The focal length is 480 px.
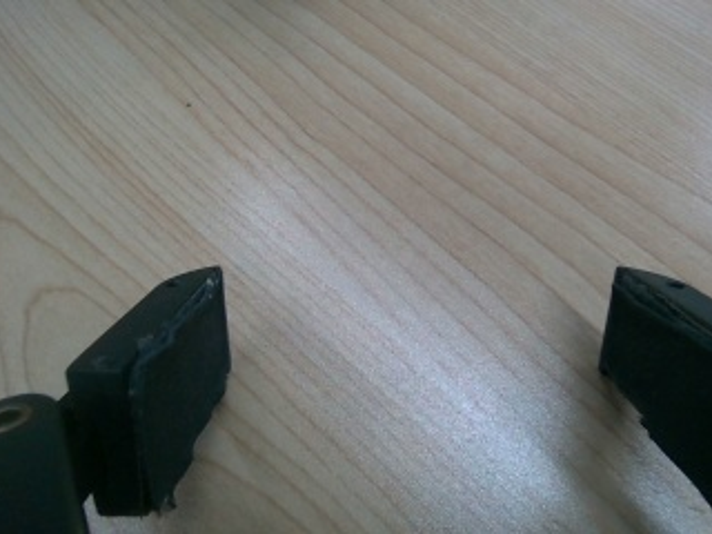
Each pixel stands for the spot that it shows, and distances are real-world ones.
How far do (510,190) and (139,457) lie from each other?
0.101m

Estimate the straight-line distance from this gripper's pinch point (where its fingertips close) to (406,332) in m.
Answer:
0.009

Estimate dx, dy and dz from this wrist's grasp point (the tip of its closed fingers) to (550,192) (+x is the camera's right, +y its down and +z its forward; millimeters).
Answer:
(37, -28, 10)

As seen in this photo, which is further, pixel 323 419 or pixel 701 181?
pixel 701 181

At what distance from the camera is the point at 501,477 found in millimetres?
91

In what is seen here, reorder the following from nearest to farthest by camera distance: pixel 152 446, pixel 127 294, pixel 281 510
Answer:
1. pixel 152 446
2. pixel 281 510
3. pixel 127 294

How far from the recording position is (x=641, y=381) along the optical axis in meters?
0.077

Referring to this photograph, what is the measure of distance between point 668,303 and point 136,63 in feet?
0.512

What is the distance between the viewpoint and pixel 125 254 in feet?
0.385

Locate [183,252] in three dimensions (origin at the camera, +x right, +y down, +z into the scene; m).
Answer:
(-0.041, -0.003, 0.117)

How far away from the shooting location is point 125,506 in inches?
2.49

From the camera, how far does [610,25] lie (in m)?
0.153

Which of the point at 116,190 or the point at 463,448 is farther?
the point at 116,190

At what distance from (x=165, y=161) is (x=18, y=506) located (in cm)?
10.2

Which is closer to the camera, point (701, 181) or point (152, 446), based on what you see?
point (152, 446)

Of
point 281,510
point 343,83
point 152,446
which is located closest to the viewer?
point 152,446

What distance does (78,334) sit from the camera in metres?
0.108

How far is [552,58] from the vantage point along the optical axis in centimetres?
14.6

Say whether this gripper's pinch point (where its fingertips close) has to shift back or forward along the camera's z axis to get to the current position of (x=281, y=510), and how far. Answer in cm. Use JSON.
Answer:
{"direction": "back", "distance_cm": 2.2}

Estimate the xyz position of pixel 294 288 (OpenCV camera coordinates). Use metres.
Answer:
(-0.014, 0.005, 0.112)

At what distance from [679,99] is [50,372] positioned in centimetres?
17.7

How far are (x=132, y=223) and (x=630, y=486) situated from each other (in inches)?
4.89

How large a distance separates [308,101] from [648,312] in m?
0.105

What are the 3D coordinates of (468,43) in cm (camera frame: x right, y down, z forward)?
(3.6, -7.1, 15.1)

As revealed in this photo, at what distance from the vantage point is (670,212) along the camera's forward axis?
0.118m

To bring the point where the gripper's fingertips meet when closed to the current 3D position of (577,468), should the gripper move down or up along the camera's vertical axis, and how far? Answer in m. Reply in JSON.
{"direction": "down", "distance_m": 0.030}

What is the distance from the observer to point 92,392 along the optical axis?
59 mm
